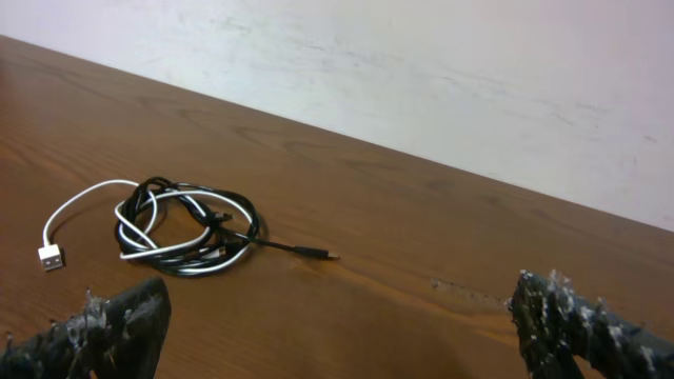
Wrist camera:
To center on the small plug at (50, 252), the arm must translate left.
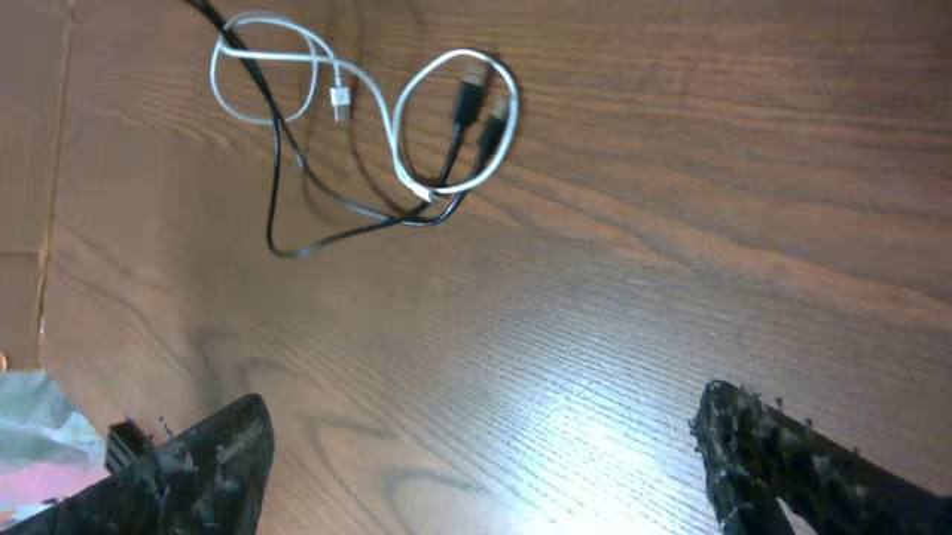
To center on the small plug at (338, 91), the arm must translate left.
